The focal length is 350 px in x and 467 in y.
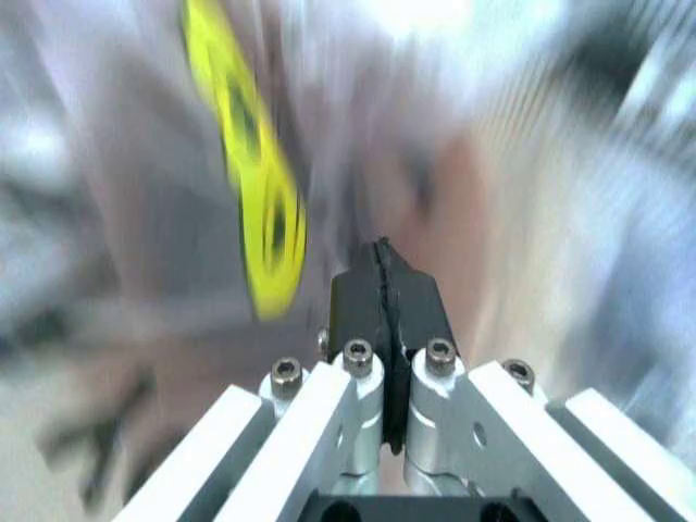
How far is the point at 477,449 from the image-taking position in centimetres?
7.4

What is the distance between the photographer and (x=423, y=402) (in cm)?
8.8

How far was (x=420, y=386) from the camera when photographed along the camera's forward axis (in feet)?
0.29

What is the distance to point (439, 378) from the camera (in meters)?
0.09

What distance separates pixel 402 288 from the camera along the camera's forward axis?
0.12m

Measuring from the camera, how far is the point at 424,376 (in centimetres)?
8.7

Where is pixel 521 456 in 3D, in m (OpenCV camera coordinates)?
(0.031, 0.026, 0.062)

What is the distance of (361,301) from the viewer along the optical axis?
0.12 m

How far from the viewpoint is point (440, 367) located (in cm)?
8.7

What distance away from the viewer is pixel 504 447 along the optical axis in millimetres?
66

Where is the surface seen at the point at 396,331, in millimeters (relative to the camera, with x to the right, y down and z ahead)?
(15, 15, 102)

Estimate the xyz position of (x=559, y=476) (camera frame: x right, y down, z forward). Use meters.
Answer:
(0.034, 0.026, 0.056)
